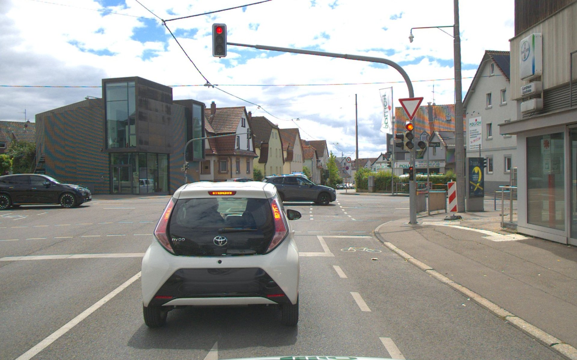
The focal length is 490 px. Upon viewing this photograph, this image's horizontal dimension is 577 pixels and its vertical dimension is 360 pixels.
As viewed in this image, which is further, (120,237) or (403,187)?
(403,187)

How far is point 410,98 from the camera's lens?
16185 mm

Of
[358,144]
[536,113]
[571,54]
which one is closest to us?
[571,54]

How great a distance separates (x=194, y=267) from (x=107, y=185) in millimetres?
41627

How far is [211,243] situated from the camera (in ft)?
15.7

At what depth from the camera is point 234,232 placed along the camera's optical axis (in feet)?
15.8

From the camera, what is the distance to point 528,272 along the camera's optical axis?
25.2ft

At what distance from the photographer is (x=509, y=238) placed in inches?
438

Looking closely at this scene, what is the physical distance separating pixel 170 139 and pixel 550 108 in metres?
40.2

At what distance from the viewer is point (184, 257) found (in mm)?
4687

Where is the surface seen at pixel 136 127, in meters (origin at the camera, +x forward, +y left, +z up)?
(41.77, 13.48, 4.05)

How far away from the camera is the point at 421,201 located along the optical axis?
19.9 meters

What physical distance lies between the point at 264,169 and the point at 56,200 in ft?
167

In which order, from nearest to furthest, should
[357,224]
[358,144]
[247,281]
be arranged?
[247,281], [357,224], [358,144]

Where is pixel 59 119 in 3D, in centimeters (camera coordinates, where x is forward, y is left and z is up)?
(4777, 2296, 540)

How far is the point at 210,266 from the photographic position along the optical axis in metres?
4.76

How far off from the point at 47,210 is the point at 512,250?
21.9 meters

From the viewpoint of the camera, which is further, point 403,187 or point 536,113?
point 403,187

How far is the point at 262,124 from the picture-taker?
78.5m

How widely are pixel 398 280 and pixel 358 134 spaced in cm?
5122

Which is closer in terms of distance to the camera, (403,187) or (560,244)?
(560,244)

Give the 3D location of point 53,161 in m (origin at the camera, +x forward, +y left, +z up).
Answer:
(49.69, 24.61, 1.55)

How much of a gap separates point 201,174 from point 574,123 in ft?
180
